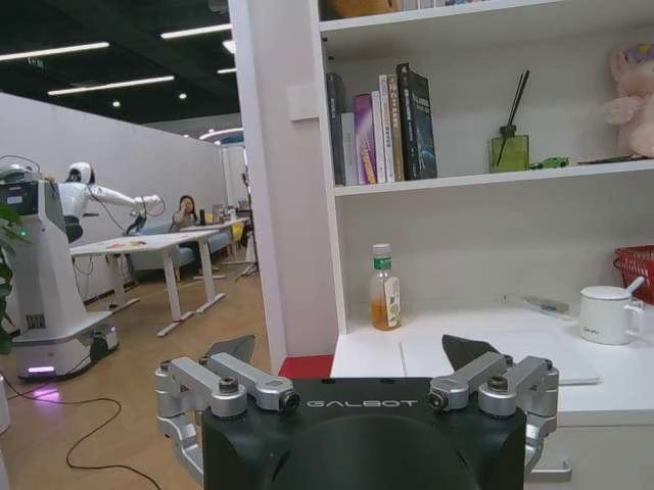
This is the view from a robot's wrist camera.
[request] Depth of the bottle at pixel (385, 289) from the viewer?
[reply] About 0.923m
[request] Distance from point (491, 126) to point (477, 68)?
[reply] About 0.148m
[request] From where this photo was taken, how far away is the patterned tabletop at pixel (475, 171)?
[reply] The camera can't see the patterned tabletop from here.
